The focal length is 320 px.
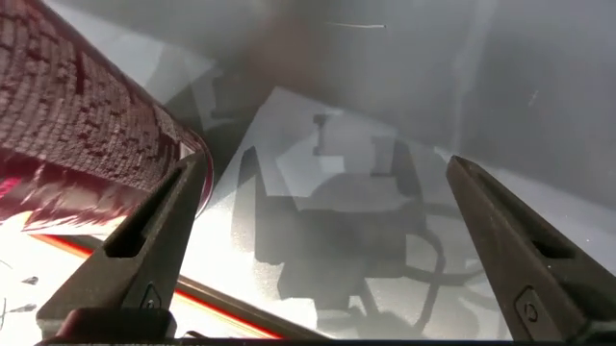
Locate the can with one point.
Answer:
[78,125]

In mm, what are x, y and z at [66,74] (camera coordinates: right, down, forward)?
(-61, -25, 79)

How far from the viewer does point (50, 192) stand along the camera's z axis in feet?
0.286

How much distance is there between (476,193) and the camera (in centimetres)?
9.9

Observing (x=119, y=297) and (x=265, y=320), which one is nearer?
(x=119, y=297)

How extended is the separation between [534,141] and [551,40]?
0.230 ft

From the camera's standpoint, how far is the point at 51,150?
0.262 feet

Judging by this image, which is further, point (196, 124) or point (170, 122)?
point (196, 124)

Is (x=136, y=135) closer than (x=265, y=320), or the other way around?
(x=136, y=135)

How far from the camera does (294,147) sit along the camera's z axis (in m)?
0.186

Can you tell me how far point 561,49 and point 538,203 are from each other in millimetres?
101

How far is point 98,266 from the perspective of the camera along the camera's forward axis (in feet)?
0.233

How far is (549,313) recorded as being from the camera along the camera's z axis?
70mm

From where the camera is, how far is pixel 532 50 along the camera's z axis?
19.6 centimetres

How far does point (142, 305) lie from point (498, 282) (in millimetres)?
95

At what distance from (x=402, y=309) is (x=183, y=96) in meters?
0.177

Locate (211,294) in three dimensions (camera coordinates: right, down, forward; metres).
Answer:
(-0.052, 0.067, 0.170)

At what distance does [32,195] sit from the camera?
0.273ft
